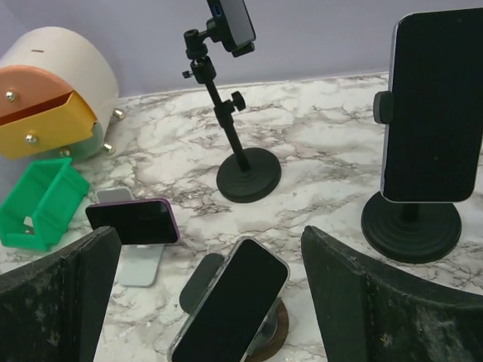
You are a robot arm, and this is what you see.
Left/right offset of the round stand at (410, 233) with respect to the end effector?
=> right: 241 mm
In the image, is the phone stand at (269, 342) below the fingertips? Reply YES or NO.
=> YES
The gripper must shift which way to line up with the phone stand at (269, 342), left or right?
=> right
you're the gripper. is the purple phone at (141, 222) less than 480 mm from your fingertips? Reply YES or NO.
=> YES
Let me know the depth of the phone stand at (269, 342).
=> 383 mm
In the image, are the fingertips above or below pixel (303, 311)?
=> above
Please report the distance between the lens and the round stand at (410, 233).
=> 396 mm
